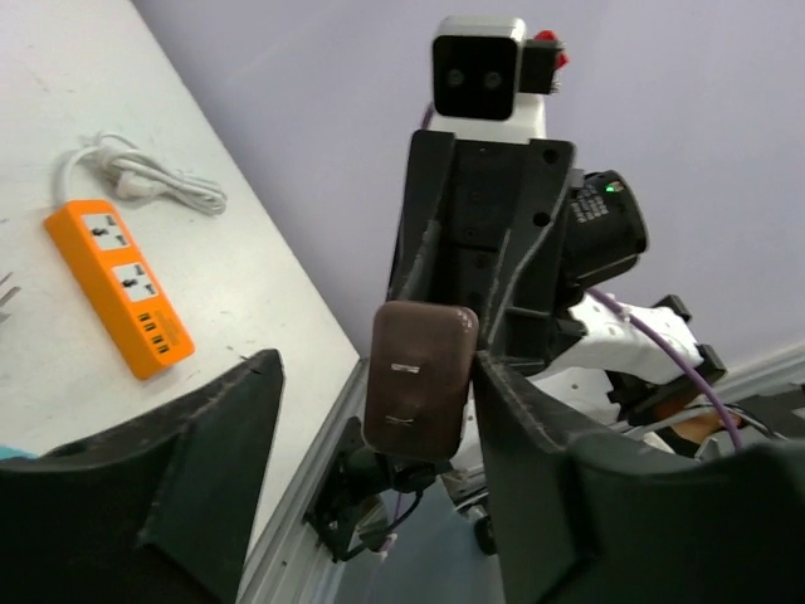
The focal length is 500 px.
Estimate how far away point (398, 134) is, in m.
0.76
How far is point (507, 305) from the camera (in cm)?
17.3
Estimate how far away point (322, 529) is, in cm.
53.0
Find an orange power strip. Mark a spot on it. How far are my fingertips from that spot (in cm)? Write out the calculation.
Where the fingertips would meet: pixel (375, 362), depth ≈ 14.9 cm
Orange power strip: pixel (88, 232), depth ≈ 40.5 cm
Forward = object depth − fingertip depth = 40.5 − 14.9 = 25.6 cm
Right of the fingertips ≈ -24.7 cm
Down from the fingertips ≈ -7.8 cm
Distance = √(forward² + right² + down²) = √(25.6² + (-24.7)² + (-7.8)²) = 36.4 cm
